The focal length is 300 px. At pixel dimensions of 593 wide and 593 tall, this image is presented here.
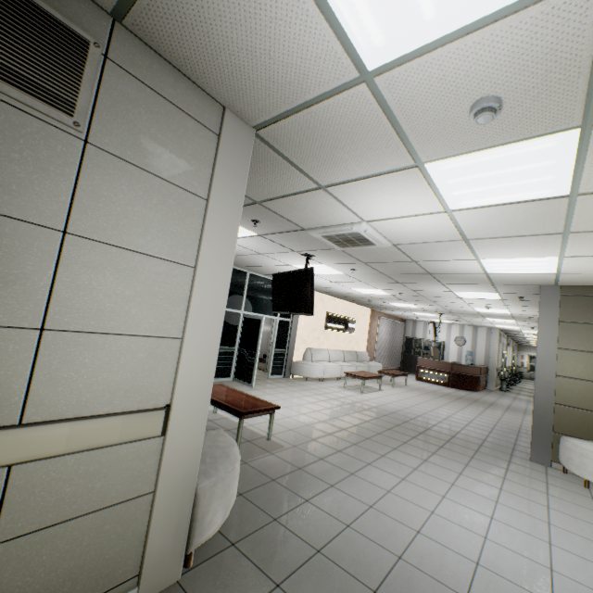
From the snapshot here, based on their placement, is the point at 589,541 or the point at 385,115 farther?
the point at 589,541

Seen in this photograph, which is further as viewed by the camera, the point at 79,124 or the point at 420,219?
the point at 420,219

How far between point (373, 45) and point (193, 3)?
3.01ft

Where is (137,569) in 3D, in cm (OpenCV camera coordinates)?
(-98, 169, 183)

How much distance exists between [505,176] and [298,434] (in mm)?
4603

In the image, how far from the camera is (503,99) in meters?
1.74

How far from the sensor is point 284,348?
10.5 m

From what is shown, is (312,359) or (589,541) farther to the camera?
(312,359)

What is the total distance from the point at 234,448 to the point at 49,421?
1683mm

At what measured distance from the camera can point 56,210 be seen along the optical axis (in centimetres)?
145

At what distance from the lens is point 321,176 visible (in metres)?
2.90

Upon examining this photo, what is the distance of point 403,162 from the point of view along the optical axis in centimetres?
248

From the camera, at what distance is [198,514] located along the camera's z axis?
2098mm

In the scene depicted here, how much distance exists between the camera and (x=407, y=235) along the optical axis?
13.7 feet

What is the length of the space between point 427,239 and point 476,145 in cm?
213

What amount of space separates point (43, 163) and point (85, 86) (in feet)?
1.51

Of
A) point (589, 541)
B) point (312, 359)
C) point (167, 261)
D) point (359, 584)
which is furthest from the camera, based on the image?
point (312, 359)

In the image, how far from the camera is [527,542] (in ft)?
9.80

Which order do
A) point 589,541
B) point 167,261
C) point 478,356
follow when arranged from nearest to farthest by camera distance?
point 167,261
point 589,541
point 478,356

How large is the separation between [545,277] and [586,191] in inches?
133

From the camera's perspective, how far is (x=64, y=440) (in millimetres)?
1475

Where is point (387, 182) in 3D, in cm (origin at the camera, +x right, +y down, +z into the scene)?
(87, -109, 283)

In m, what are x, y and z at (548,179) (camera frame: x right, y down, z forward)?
(2.07, -0.96, 2.43)
